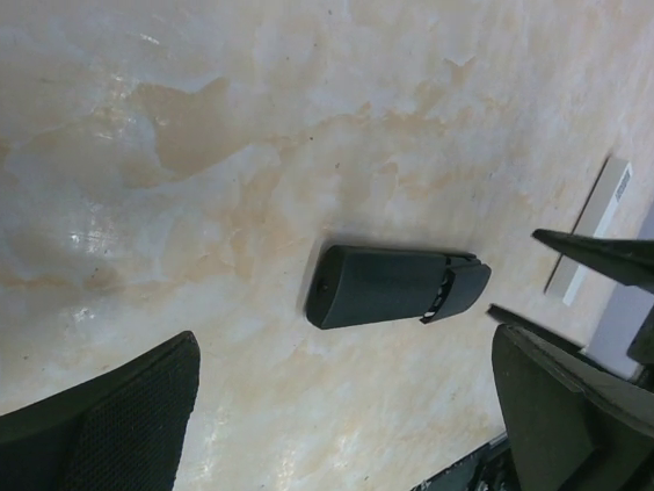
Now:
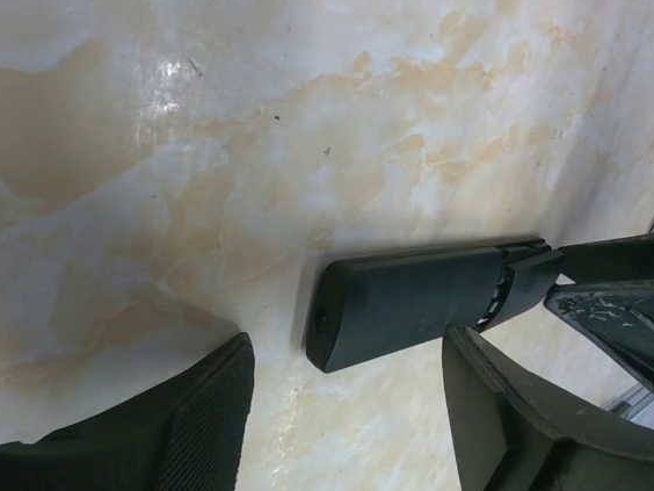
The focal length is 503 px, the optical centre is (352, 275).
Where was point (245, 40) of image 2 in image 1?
[300, 86]
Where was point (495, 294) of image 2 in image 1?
[439, 291]
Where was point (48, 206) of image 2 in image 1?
[176, 176]
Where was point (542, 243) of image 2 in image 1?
[474, 258]
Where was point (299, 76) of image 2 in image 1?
[328, 113]
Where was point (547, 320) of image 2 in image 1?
[476, 326]
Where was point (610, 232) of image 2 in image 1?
[525, 260]
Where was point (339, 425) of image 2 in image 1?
[318, 384]
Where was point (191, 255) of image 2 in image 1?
[247, 225]
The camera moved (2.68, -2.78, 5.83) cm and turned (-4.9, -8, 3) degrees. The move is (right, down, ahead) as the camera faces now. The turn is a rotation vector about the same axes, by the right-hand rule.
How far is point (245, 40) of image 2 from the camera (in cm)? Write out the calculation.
In image 1: (300, 86)
Lens distortion: small
Without the rotation = (300, 86) rotated by (4.9, 8, -3) degrees = (359, 38)
Disparity in x = 359 − 245 = 114 px
Pixels from centre = 359 − 352 = 7 px
Depth = (focal length × move right − pixels from centre × move ahead) / disparity = (503 × 2.68 − 7 × 5.83) / 114 = (1348.04 − 40.81) / 114 = 1307.23 / 114 = 11.5 cm
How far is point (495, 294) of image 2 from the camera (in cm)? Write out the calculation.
In image 1: (439, 291)
Lens distortion: small
Without the rotation = (439, 291) rotated by (4.9, 8, -3) degrees = (513, 241)
Disparity in y = 241 − 294 = -53 px
Pixels from centre = 241 − 275 = -34 px
Depth = (focal length × move down − pixels from centre × move ahead) / disparity = (503 × (-2.78) − (-34) × 5.83) / (-53) = (-1398.34 − (-198.22)) / (-53) = -1200.12 / (-53) = 22.6 cm
